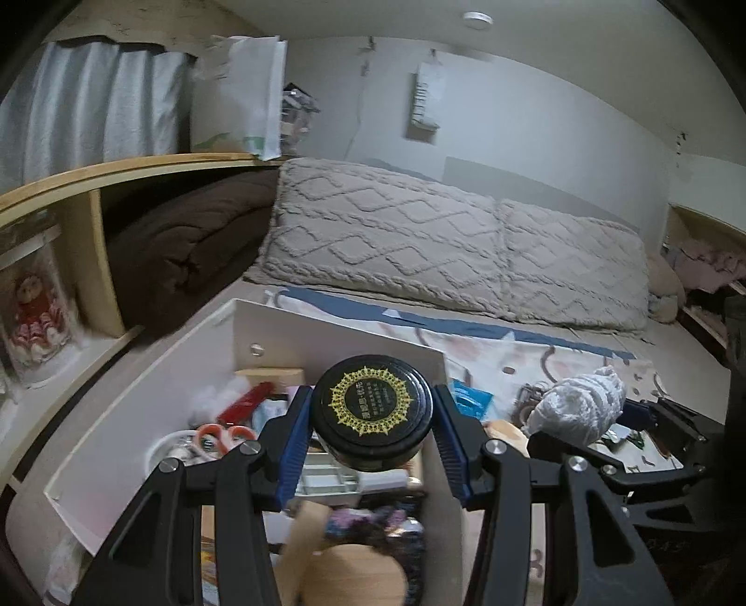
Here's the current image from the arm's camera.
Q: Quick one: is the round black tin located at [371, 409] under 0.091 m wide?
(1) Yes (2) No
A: (1)
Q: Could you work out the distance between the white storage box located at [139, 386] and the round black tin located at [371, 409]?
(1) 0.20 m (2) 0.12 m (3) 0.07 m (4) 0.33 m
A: (1)
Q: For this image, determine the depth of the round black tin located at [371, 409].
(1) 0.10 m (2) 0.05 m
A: (1)
